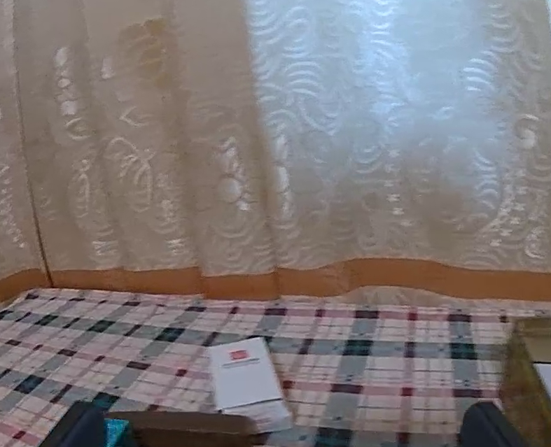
Operator: I'd like the distance from the camera to the spot at (428,306).
A. 21 inches
B. 15 inches
Robot: B. 15 inches
Operator: I want to know how far the spot at (409,398) is from the camera.
A. 5 inches
B. 7 inches
C. 10 inches
Robot: C. 10 inches
Operator: Less than 30 inches between the lens and the spot at (446,25)?
A. Yes
B. No
Robot: A. Yes
Operator: Of the spot at (248,66) and the spot at (267,391), which one is farther from the camera?
A. the spot at (267,391)
B. the spot at (248,66)
Robot: B. the spot at (248,66)
Operator: Camera distance of the spot at (94,45)?
A. 28 inches
B. 16 inches
Robot: B. 16 inches
